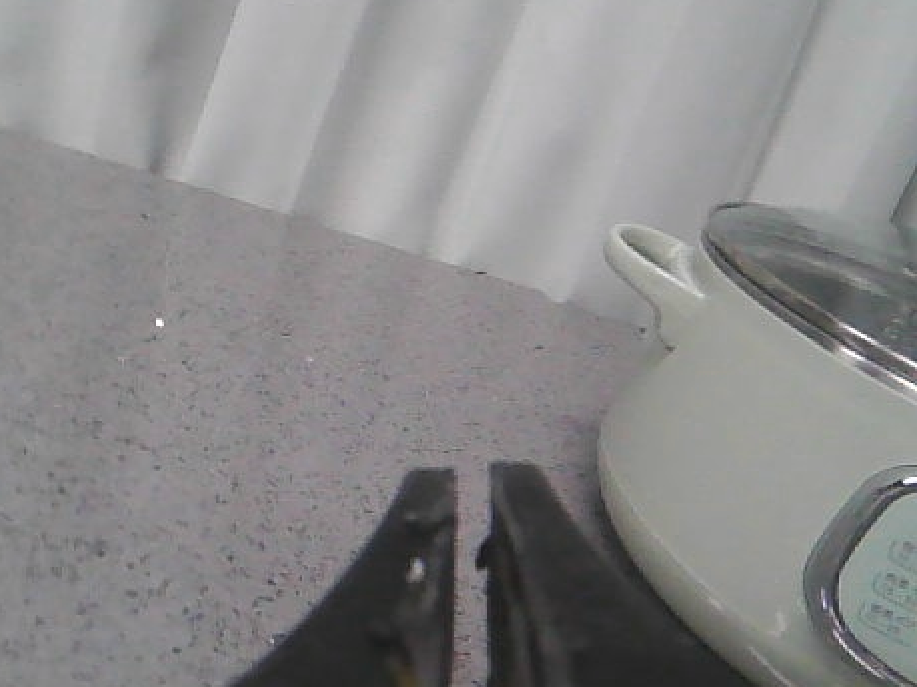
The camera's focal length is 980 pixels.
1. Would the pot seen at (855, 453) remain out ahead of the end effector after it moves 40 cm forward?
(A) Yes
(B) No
B
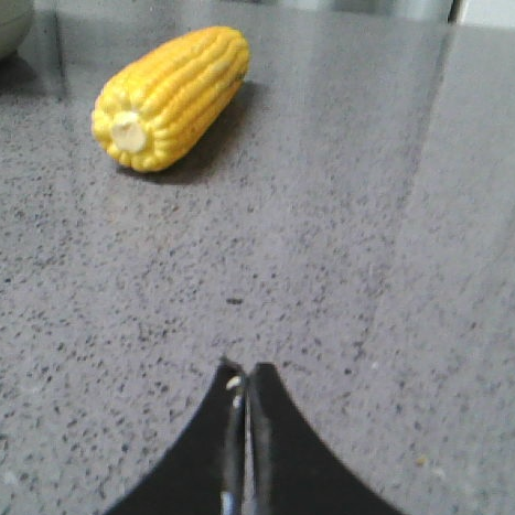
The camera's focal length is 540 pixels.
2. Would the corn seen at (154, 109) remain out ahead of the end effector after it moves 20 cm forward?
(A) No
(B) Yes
A
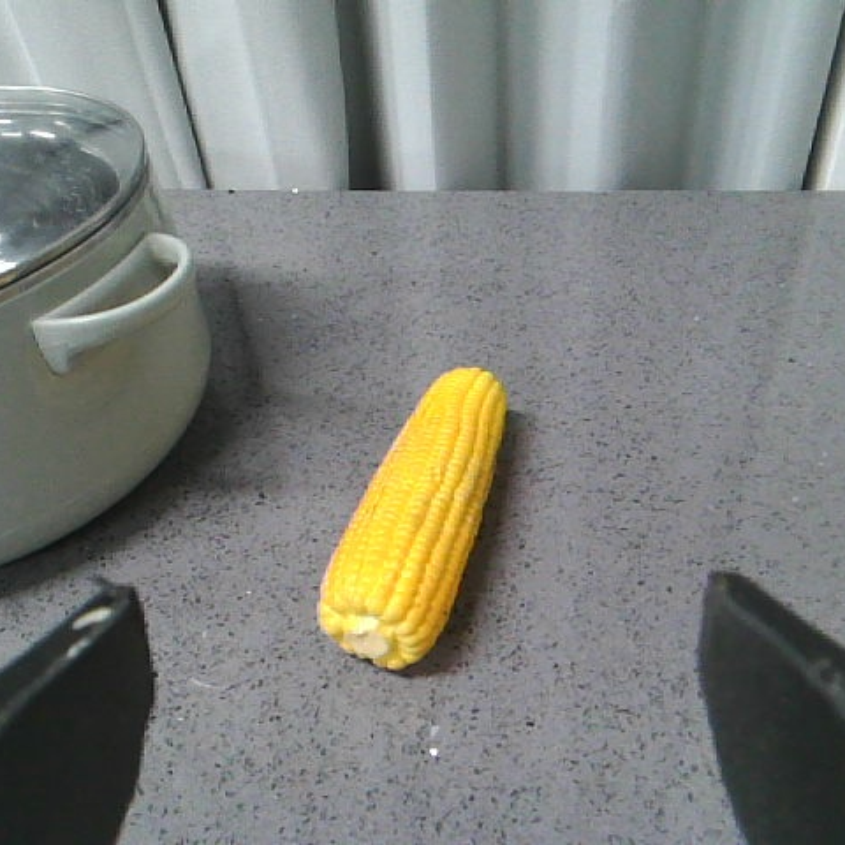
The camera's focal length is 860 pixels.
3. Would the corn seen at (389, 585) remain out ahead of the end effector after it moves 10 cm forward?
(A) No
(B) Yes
B
